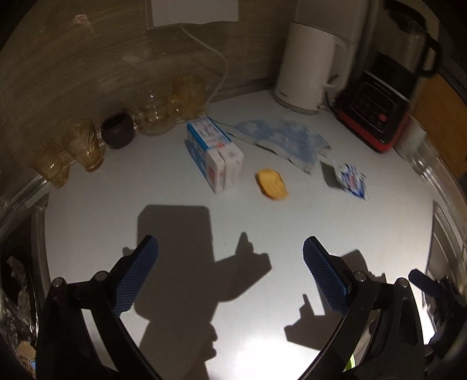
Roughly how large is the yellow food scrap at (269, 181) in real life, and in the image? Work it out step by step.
Physical size ~ 5.6 cm
Opposite edges: (263, 169), (279, 200)
Size in the image = sqrt((279 - 263)**2 + (200 - 169)**2) = 35 px
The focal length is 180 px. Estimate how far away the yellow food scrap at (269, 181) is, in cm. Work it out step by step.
Depth = focal length * physical size / size in the image = 180 * 5.6 / 35 = 28.8 cm
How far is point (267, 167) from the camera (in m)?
0.308
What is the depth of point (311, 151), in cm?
30.8
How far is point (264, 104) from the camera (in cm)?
44.8
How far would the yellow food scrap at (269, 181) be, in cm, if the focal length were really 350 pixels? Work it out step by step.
Depth = focal length * physical size / size in the image = 350 * 5.6 / 35 = 56.0 cm
